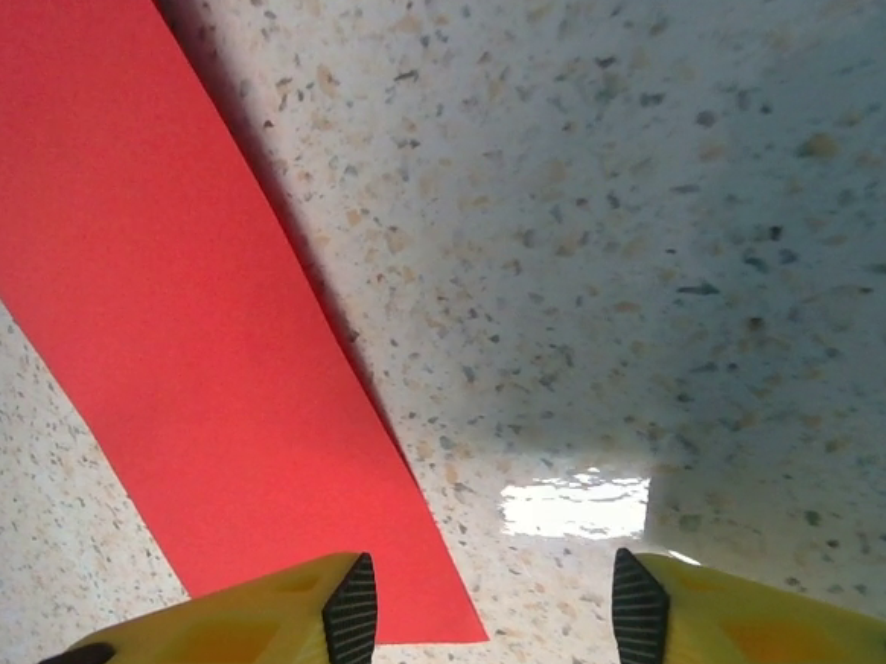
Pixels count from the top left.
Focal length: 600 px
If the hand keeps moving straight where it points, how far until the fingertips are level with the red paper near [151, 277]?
6.7cm ahead.
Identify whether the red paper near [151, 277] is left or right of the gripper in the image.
From what I can see, left.
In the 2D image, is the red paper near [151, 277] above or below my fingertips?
In the 2D image, the red paper near [151, 277] is above the fingertips.
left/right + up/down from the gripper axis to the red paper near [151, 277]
It's 8.1cm left and 2.8cm up in the gripper's frame.
